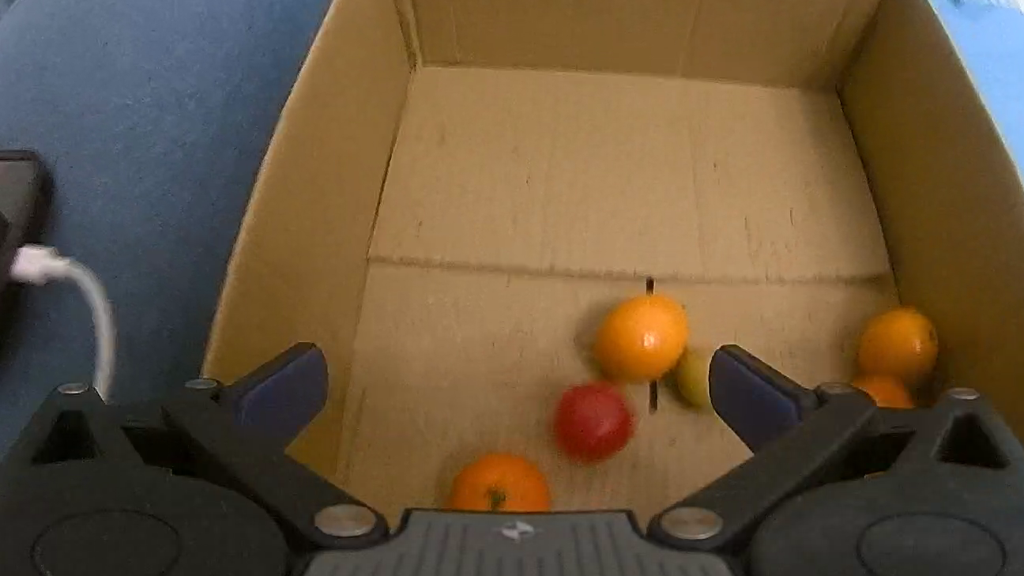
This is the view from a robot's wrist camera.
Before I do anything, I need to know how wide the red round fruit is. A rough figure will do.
~32 millimeters

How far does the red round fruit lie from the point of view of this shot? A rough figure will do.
~220 millimeters

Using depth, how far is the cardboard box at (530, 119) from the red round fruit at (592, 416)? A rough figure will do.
~169 millimeters

